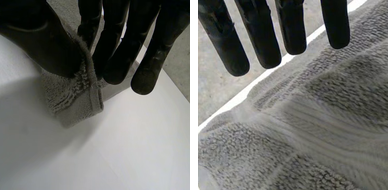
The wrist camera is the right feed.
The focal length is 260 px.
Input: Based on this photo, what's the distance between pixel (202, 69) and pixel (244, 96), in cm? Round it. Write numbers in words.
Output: ten centimetres
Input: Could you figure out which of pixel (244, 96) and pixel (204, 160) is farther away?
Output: pixel (244, 96)
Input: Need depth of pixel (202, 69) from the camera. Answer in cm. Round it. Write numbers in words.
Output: fifty-nine centimetres
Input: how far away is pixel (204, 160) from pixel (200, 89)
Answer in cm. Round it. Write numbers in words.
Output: thirty-eight centimetres
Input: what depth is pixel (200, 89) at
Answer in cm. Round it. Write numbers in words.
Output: fifty-nine centimetres
